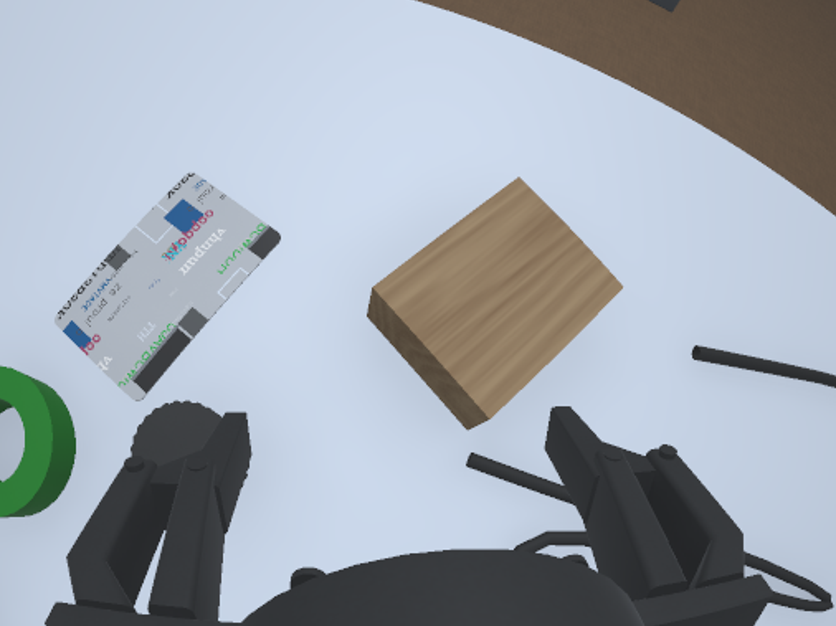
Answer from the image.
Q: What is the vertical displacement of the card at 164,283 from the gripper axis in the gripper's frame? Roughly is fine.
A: 2 centimeters up
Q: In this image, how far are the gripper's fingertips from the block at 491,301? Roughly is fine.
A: approximately 6 centimeters
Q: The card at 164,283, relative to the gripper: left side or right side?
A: left
